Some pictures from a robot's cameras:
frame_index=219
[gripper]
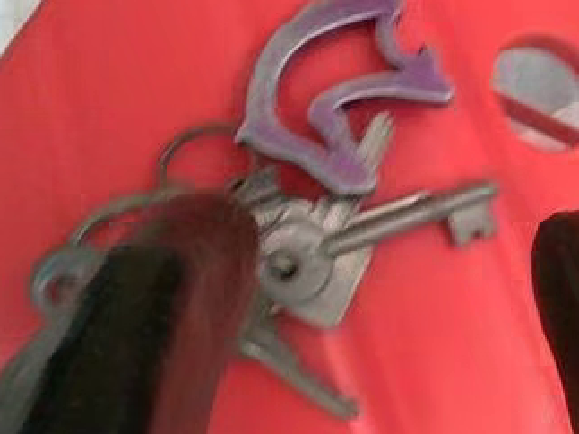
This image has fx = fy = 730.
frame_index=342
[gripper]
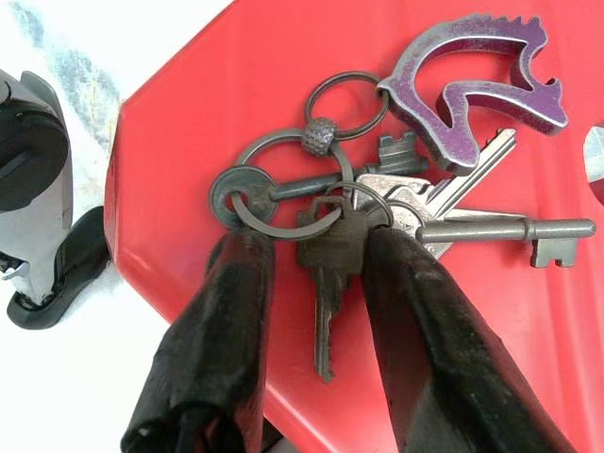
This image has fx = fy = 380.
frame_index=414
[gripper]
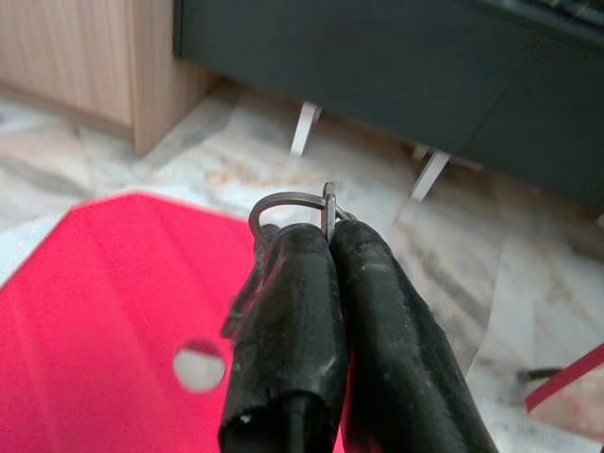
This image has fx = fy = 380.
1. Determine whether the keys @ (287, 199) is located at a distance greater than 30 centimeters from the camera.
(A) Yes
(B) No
(B)
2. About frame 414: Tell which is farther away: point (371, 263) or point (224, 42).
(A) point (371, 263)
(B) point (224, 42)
(B)
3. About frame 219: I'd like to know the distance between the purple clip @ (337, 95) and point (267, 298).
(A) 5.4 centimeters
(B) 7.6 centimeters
(A)
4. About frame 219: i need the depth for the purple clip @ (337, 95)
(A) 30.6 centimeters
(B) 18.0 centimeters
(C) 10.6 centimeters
(B)
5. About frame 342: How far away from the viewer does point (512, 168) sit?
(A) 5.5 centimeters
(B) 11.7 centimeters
(B)
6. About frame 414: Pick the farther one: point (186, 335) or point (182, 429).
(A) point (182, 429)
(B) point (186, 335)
(B)
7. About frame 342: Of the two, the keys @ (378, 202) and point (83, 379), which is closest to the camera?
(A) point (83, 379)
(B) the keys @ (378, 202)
(B)
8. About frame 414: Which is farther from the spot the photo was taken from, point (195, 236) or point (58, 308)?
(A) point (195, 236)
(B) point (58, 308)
(A)
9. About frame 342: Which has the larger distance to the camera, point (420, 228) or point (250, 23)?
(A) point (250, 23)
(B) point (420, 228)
(A)
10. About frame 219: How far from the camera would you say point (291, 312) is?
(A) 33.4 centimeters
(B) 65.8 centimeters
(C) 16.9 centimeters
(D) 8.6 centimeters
(C)
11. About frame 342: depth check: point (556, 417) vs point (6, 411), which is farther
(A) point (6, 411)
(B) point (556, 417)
(A)
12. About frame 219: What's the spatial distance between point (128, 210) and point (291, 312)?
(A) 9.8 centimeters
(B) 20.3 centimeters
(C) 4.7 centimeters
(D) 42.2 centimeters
(C)
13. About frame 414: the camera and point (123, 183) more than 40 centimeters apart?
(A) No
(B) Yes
(B)
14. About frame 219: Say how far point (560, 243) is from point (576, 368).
1.6 centimeters
